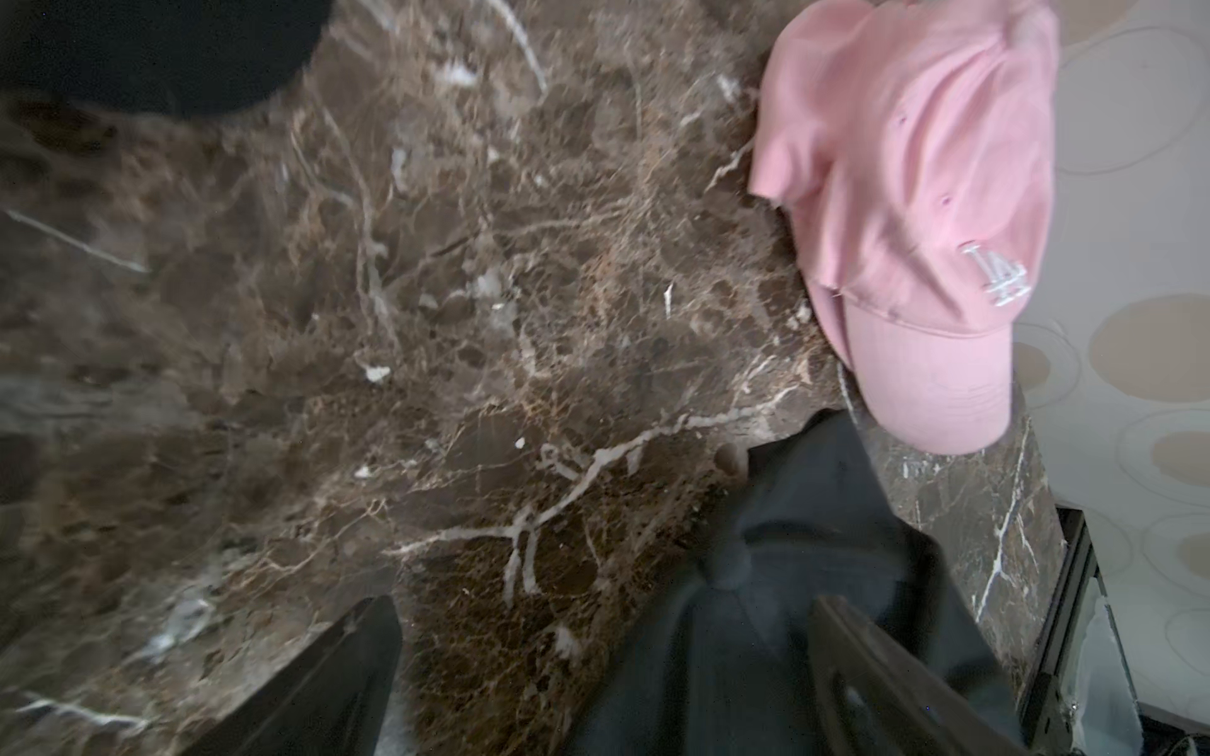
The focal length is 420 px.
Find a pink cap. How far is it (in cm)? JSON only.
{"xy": [905, 148], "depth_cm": 20.8}
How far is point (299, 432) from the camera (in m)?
0.134
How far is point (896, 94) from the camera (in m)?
0.205
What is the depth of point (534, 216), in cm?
18.2
